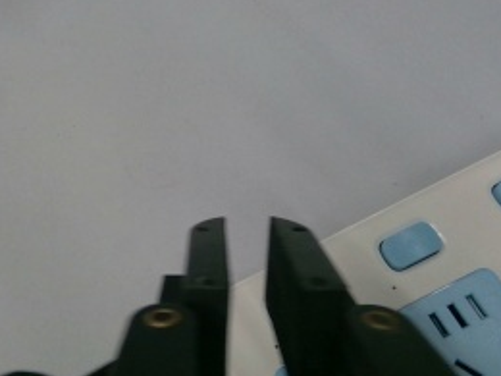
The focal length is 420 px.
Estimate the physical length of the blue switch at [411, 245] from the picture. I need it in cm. About 1.9 cm.
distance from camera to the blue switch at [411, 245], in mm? About 136 mm.
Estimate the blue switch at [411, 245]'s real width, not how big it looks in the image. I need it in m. About 0.012 m.
